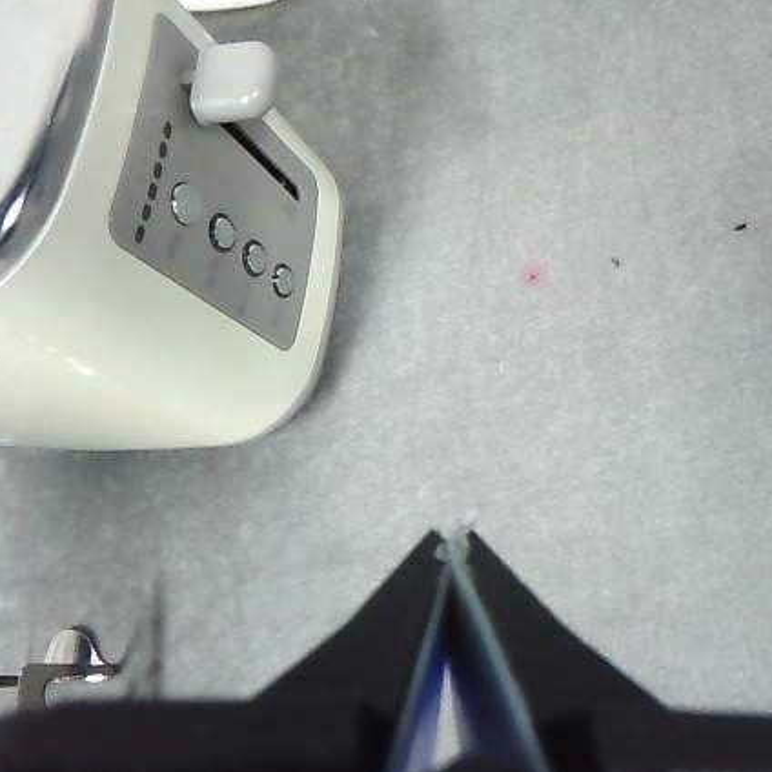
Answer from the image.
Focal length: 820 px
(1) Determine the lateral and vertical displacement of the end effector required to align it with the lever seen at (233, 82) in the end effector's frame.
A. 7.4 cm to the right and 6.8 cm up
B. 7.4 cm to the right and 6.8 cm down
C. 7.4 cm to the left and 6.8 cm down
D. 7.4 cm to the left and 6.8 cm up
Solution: D
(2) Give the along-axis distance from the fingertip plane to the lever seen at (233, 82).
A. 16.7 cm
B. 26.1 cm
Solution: A
